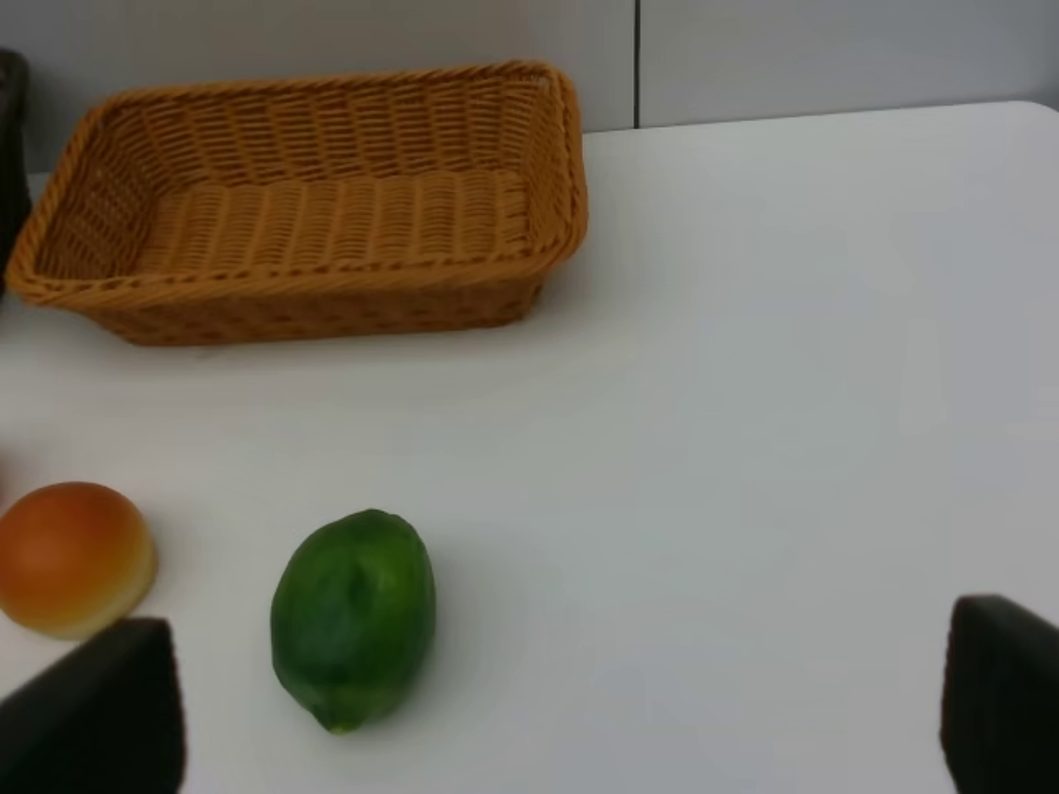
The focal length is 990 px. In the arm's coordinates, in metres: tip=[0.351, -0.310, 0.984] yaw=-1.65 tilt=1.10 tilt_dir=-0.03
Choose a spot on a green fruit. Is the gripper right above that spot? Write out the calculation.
Green fruit: at (351, 614)
Going straight down, the gripper lands: below the image
Gap right in the image ≈ -0.091 m
Gap up in the image ≈ 0.128 m
Image right, in the arm's axes = (cos(yaw), sin(yaw)) = (cos(-1.65), sin(-1.65)) = (-0.079, -0.997)
Image up, in the arm's axes = (-sin(yaw), cos(yaw)) = (0.997, -0.079)
Move = gap right × image right + gap up × image up = -0.091 × (-0.079, -0.997) + 0.128 × (0.997, -0.079) = (0.135, 0.081) m
Target = tip + move = (0.351, -0.310) + (0.135, 0.081) = (0.486, -0.229) m
Length of the move = √(0.135² + 0.081²) = 0.157 m
Lined up (within 0.02 m)? 0.157 ≥ 0.02, so no
